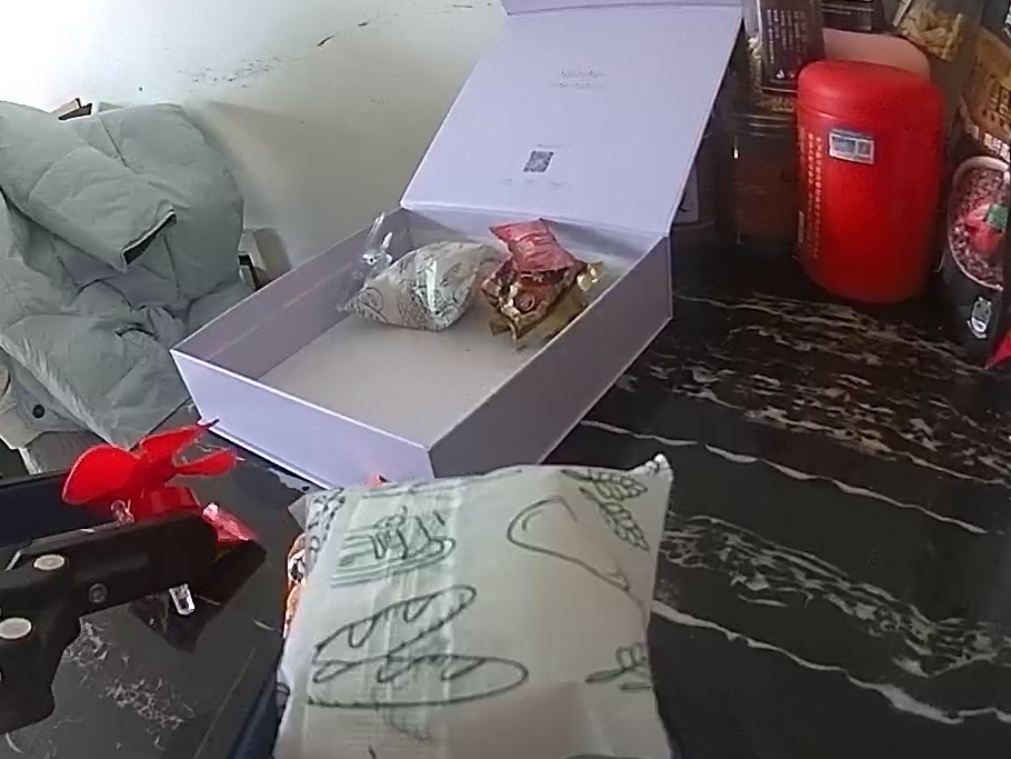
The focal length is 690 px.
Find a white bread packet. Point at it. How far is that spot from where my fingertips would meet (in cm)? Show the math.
Where the fingertips would meet: pixel (460, 662), depth: about 12.9 cm
White bread packet: pixel (461, 659), depth: about 9.3 cm
Ahead = object depth - fingertip depth = 9.3 - 12.9 = -3.6 cm
Right of the fingertips: about 0.0 cm
Down from the fingertips: about -1.1 cm
Straight-line distance = sqrt(ahead^2 + right^2 + down^2) = sqrt((-3.6)^2 + 0.0^2 + (-1.1)^2) = 3.8 cm
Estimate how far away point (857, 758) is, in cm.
19.3
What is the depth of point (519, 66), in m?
0.48
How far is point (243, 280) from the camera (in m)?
1.04
